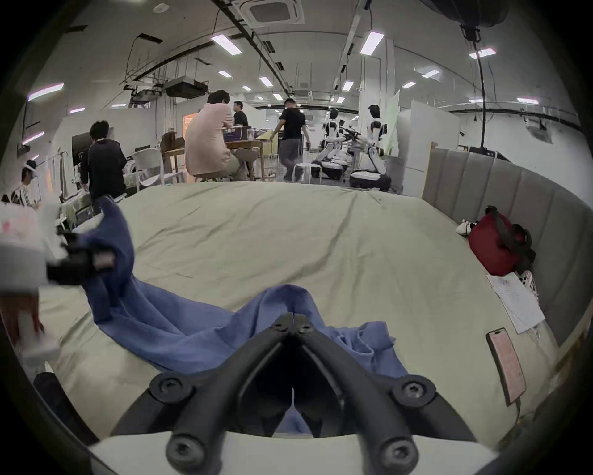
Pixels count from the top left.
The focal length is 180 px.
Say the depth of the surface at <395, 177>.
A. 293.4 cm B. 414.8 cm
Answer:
A
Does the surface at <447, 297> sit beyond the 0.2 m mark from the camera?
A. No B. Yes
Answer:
B
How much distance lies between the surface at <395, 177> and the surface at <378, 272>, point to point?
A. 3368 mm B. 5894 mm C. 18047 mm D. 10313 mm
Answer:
A
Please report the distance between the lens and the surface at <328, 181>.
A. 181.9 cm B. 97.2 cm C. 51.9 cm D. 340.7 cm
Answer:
D
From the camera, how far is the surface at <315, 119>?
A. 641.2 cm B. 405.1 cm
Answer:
A
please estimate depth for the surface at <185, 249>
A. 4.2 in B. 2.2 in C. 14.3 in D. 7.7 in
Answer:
C
